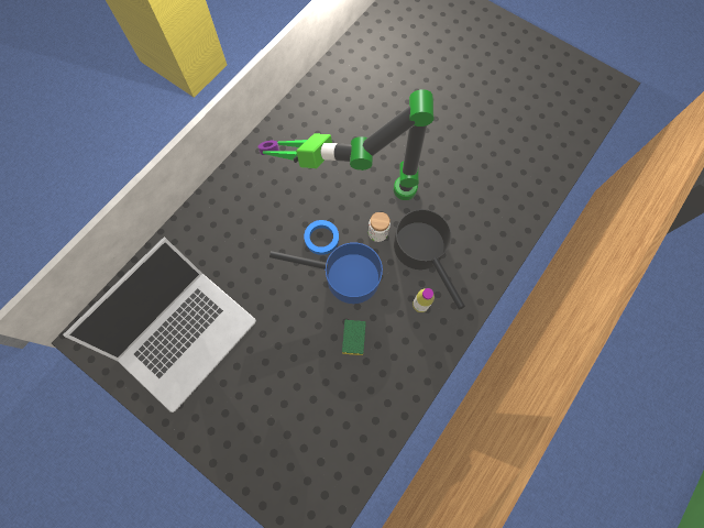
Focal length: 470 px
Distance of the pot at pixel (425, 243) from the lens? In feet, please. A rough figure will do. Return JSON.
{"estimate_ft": 5}
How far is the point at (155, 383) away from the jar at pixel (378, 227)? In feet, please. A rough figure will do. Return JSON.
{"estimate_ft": 3}
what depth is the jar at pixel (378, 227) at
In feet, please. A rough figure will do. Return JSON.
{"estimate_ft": 5}
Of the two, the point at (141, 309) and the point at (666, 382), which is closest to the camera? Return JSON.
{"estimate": "point at (141, 309)"}
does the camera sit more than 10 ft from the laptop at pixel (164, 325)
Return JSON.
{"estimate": false}
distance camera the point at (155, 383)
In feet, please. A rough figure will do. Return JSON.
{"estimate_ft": 4}
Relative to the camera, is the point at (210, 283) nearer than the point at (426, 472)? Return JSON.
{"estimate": true}
